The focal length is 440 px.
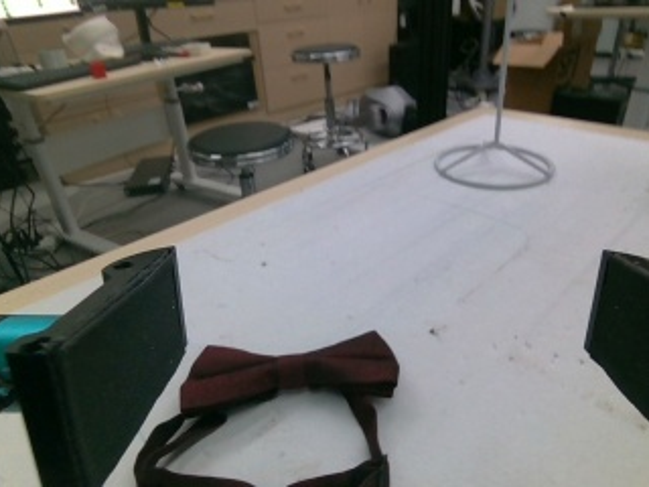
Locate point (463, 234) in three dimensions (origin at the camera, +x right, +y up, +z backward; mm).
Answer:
(125, 8, -392)

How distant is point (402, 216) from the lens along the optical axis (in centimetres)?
43.0

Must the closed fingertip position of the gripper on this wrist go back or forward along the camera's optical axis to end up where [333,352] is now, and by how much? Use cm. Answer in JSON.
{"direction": "forward", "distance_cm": 14.5}

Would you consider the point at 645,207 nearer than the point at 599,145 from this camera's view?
Yes

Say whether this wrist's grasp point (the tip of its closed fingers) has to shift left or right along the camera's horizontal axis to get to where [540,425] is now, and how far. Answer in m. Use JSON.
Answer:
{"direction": "right", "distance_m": 0.098}

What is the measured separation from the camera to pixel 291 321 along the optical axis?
1.015ft

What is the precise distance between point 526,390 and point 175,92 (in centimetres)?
193.4

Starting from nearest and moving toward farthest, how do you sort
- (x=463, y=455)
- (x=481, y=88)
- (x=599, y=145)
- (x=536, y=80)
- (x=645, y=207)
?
1. (x=463, y=455)
2. (x=645, y=207)
3. (x=599, y=145)
4. (x=536, y=80)
5. (x=481, y=88)

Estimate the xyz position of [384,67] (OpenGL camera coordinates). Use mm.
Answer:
(468, 1362, -3395)

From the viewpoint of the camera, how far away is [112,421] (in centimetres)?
6.8

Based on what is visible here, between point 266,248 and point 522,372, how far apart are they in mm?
231

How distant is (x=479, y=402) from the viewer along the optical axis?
0.781 ft

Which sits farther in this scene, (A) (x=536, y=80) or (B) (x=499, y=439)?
(A) (x=536, y=80)

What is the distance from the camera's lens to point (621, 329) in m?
0.082

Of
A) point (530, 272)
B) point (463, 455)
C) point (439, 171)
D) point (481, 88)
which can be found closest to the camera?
point (463, 455)

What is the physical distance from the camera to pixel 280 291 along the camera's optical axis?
341mm

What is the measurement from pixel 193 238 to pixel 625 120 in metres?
2.068

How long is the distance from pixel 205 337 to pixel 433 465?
0.167 metres

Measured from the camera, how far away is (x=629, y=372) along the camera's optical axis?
0.080 m

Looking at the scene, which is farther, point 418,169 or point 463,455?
point 418,169

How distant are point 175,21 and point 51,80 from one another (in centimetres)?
126.7

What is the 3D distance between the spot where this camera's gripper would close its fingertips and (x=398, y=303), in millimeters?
211

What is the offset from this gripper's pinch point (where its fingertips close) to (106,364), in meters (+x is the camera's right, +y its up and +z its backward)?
(-0.047, -0.011, 0.046)

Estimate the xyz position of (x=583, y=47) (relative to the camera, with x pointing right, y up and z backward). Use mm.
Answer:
(1295, 980, -2138)

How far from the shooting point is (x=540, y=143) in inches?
22.91

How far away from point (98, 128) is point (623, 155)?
1.742 m

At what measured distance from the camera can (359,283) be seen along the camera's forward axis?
34.2 cm
